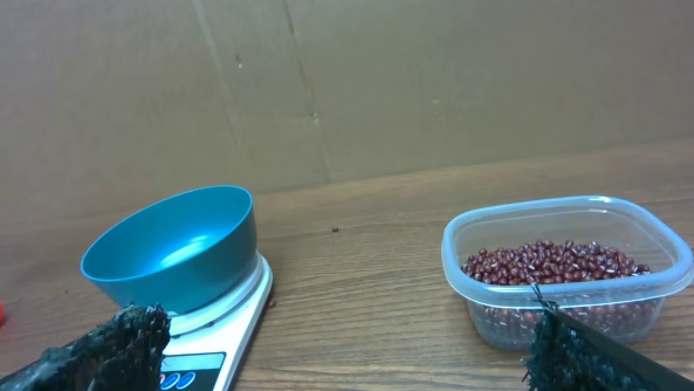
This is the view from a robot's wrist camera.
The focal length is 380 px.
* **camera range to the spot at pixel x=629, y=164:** 49.7cm
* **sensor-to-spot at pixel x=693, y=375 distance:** 24.5cm
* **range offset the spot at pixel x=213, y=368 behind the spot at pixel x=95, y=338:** 24.2cm
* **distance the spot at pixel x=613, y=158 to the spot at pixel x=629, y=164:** 2.5cm
